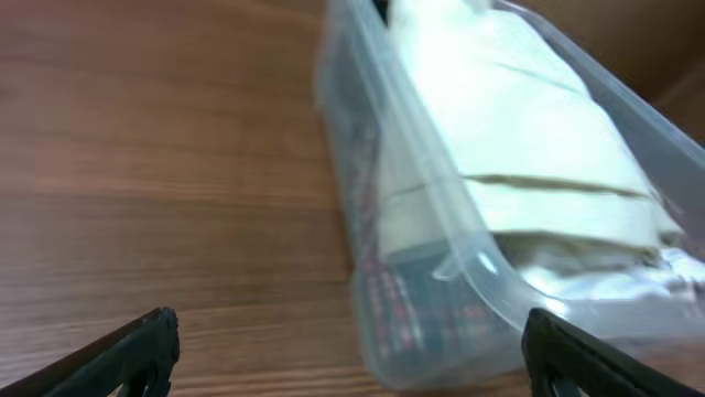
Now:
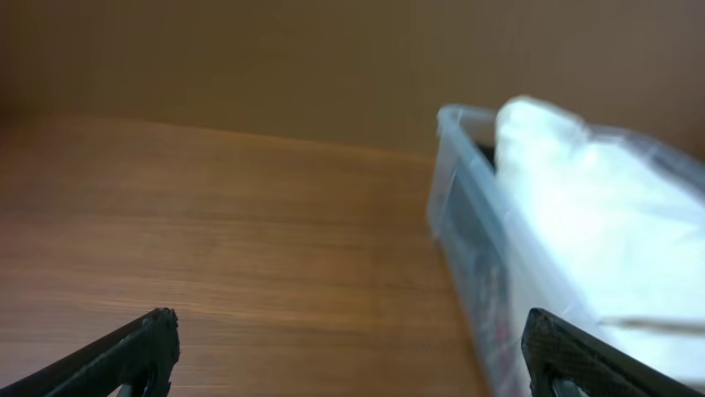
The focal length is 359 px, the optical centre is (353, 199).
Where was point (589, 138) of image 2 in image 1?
[490, 4]
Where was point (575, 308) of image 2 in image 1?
[437, 153]
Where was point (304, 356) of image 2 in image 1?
[138, 228]
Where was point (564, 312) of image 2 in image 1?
[425, 159]
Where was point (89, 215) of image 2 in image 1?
out of view
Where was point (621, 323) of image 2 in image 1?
[484, 180]
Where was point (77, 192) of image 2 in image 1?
out of view
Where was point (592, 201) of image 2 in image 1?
[479, 62]
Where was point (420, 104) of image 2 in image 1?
out of view
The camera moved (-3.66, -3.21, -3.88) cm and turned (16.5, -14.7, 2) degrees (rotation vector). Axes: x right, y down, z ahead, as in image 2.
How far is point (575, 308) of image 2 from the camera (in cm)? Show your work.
Same point in image 1: (437, 153)
Lens distortion: small
Corrected for the turn = (437, 153) rotated by (-16.5, 14.7, -2) degrees = (544, 253)
Shift in y = 253 - 308 = -55 px
Pixels from centre = 253 - 199 = 54 px
Depth = (focal length * move down - pixels from centre * move ahead) / shift = (359 * (-3.21) - 54 * (-3.88)) / (-55) = (-1152.39 - (-209.52)) / (-55) = -942.87 / (-55) = 17.1 cm
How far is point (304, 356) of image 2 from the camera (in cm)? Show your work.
Same point in image 1: (138, 228)
Lens distortion: small
Corrected for the turn = (138, 228) rotated by (-16.5, 14.7, -2) degrees = (242, 334)
Shift in x = 242 - 304 = -62 px
Pixels from centre = 242 - 353 = -111 px
Depth = (focal length * move right - pixels from centre * move ahead) / shift = (359 * (-3.66) - (-111) * (-3.88)) / (-62) = (-1313.94 - 430.68) / (-62) = -1744.62 / (-62) = 28.1 cm
